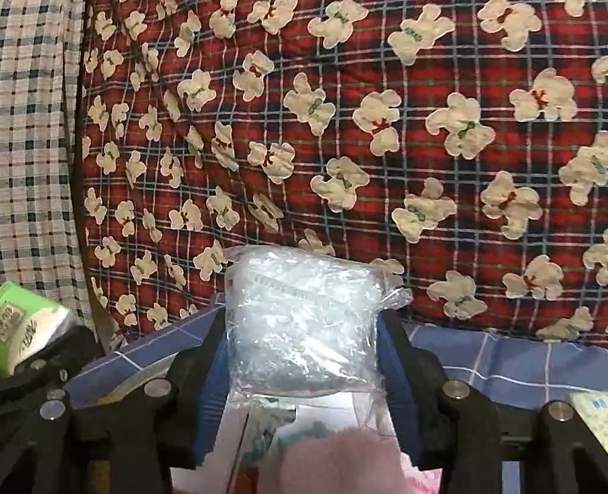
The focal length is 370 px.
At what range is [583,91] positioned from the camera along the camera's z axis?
27.5 centimetres

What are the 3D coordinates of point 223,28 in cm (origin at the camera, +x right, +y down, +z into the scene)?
(-12.3, -32.9, 47.3)

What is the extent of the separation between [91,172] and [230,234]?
16.12 inches

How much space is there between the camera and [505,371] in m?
0.346

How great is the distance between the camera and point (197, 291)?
682 millimetres

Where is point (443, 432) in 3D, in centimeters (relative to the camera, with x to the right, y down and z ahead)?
(2.9, 4.0, 6.7)

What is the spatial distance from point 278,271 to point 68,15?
910 millimetres

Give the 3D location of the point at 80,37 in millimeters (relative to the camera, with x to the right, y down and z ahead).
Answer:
(-533, -487, 641)

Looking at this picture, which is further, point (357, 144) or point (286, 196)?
point (286, 196)

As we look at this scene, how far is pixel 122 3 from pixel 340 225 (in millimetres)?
659

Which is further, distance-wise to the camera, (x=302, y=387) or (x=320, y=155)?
(x=320, y=155)

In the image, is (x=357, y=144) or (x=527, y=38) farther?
(x=357, y=144)

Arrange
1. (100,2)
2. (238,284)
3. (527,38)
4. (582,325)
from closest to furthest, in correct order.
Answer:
1. (238,284)
2. (527,38)
3. (582,325)
4. (100,2)

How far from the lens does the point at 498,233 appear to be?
37.2 centimetres

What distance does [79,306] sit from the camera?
2.544 ft

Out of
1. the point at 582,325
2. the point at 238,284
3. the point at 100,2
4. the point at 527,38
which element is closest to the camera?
the point at 238,284

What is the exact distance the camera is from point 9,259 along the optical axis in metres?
0.656

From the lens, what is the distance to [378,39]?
1.220 feet

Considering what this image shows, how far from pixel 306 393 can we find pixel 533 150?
35.4cm

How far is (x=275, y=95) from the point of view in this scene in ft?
1.518

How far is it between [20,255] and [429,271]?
0.853m

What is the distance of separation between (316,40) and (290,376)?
426mm

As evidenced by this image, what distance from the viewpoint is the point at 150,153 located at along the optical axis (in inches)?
26.15
